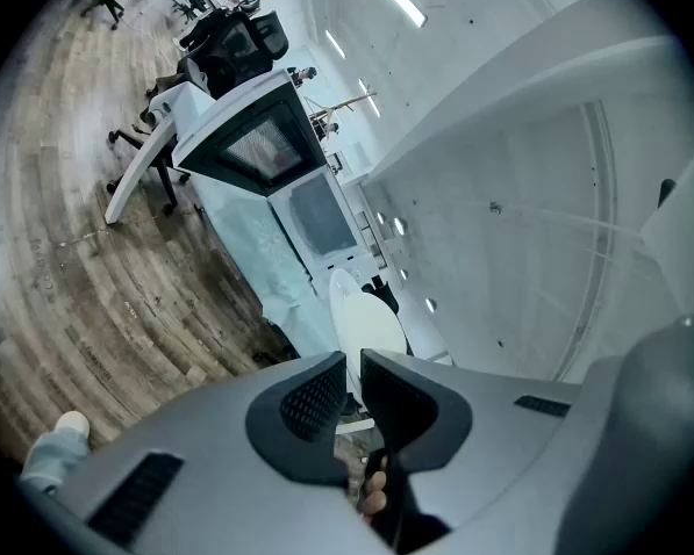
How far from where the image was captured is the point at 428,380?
6.6 centimetres

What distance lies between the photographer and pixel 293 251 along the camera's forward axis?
0.599 metres

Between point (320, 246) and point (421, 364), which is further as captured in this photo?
point (320, 246)

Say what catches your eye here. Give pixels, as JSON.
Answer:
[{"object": "plate", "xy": [356, 315]}, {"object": "dark window", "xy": [262, 146]}]

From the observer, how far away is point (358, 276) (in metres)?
0.589

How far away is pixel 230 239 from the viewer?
404 mm

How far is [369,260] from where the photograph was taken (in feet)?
1.894

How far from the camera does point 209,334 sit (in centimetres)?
81.5

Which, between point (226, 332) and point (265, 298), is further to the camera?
point (226, 332)

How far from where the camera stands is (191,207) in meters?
0.942

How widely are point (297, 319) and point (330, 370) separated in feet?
1.452

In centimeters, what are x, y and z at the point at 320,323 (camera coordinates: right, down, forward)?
(-8.8, 15.2, 56.5)

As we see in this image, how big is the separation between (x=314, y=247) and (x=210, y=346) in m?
0.817

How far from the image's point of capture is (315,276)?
61.5 centimetres

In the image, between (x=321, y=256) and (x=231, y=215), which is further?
(x=321, y=256)

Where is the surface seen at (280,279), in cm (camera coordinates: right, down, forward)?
(-17.9, 0.6, 45.7)

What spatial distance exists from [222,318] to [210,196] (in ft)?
2.826

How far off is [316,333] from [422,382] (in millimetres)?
498
